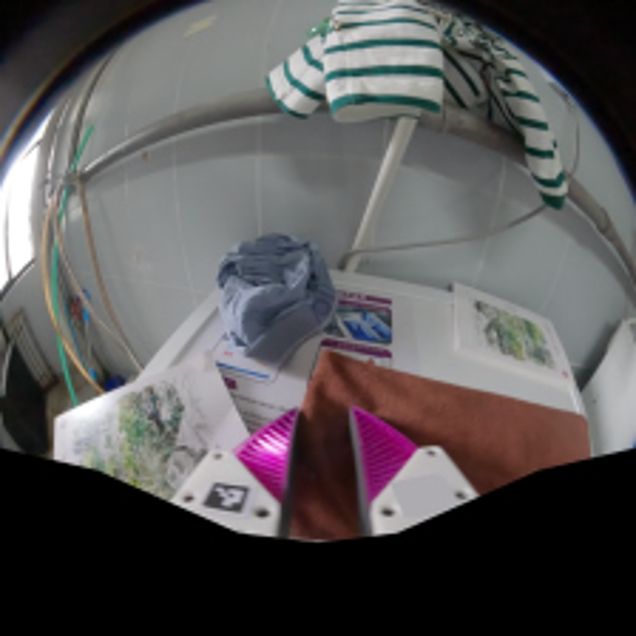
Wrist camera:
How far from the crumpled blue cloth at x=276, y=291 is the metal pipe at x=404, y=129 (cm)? about 22.1 cm
